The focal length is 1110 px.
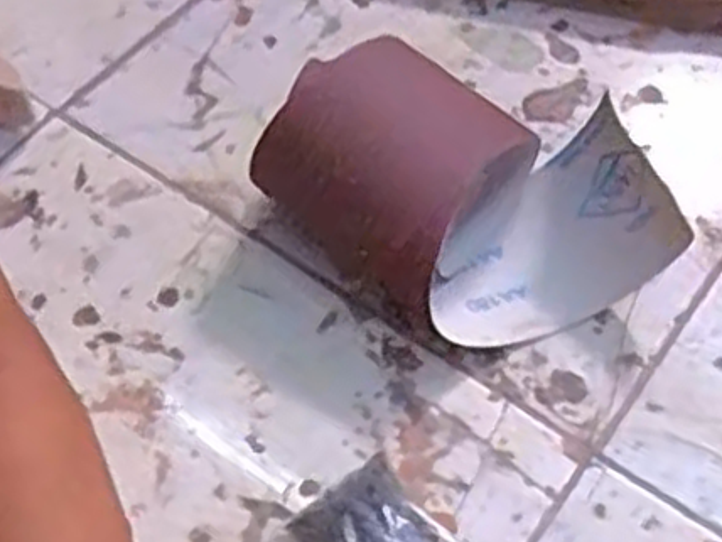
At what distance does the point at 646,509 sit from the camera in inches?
22.92

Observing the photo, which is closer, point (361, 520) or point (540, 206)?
point (361, 520)

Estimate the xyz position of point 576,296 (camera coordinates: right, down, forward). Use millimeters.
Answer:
(126, 15, 646)

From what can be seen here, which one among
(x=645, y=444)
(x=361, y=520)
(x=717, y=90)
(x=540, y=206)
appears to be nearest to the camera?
(x=361, y=520)

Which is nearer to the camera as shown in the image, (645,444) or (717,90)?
(645,444)

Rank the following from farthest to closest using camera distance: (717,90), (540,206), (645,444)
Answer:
(717,90) → (540,206) → (645,444)

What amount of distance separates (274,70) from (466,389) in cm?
26.7

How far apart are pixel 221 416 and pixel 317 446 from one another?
0.056 meters

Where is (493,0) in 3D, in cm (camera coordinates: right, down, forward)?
(9.2, -18.7, 77.8)

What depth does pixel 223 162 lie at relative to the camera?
0.707 metres

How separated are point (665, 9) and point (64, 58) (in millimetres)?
405

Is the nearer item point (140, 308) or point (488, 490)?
point (488, 490)

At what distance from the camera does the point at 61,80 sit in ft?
2.455

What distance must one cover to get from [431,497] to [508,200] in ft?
0.608

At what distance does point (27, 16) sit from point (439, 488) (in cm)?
43.7

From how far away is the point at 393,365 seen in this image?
630 millimetres

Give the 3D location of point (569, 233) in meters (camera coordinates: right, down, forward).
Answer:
(0.124, -0.022, 0.658)

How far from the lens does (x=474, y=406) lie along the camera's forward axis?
61.8cm

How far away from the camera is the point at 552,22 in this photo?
2.516ft

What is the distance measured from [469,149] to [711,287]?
0.570ft

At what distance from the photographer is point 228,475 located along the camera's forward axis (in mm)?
597

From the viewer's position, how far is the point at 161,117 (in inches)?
28.80

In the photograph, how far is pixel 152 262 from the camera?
2.188 ft
